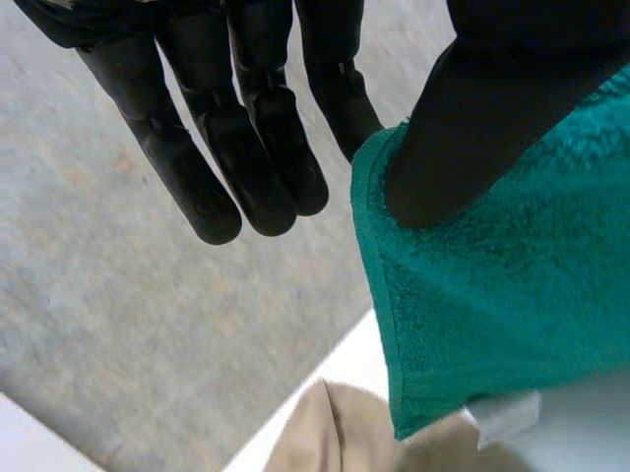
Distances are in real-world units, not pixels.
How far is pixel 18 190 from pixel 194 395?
0.377m

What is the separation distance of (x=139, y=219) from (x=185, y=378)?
0.244m

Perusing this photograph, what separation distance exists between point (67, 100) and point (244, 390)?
0.484 meters

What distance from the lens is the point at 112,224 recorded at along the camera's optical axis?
21.20 inches

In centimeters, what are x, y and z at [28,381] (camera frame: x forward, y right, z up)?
(52.9, -39.8, -19.6)

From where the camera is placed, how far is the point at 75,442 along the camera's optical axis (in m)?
0.548

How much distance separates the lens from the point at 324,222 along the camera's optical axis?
601 millimetres

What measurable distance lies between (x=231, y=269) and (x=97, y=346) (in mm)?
216

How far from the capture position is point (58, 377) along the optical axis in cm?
53.7

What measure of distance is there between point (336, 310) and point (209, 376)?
218 mm

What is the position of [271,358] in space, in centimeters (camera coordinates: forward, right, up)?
(60.1, -7.0, -18.6)

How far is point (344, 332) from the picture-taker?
0.622 meters

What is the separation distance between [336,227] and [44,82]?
445 millimetres

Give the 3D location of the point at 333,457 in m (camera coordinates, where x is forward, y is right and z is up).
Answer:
(0.331, 0.015, -0.189)

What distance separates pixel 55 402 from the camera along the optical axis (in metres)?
0.539

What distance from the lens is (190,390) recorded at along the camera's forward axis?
57.8 cm

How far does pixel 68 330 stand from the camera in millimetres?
535

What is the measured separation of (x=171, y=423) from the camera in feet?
1.888
